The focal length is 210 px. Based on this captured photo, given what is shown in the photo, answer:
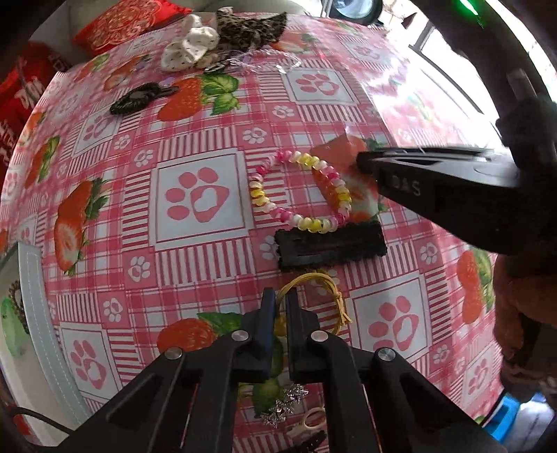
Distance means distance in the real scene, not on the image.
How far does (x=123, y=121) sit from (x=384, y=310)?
0.298 m

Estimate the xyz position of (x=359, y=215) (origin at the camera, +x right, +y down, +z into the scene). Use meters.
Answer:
(0.058, -0.017, 0.153)

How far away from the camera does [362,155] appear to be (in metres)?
0.153

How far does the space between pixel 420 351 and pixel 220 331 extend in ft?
0.518

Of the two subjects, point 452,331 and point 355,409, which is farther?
point 452,331

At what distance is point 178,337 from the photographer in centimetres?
12.0

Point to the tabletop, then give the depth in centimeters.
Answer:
(115, 195), 13.8 centimeters

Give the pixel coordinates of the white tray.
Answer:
(38, 314)

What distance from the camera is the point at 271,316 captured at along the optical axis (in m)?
0.088

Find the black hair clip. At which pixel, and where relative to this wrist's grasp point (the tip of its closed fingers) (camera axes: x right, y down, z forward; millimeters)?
(331, 249), offset (33, -27, 7)

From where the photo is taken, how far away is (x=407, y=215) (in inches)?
6.25

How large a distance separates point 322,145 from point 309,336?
149 millimetres

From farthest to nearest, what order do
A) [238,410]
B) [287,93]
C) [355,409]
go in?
[287,93] > [238,410] > [355,409]

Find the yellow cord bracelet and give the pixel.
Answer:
(313, 296)

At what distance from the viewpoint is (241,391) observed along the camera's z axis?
0.116 metres

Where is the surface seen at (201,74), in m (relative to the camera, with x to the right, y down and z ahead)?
(-0.090, -0.187, 0.180)

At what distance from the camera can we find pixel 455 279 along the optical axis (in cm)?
15.0

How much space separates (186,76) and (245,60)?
7.2cm

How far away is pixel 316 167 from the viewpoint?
156mm

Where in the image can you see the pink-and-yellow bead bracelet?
(299, 195)

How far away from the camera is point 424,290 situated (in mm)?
145
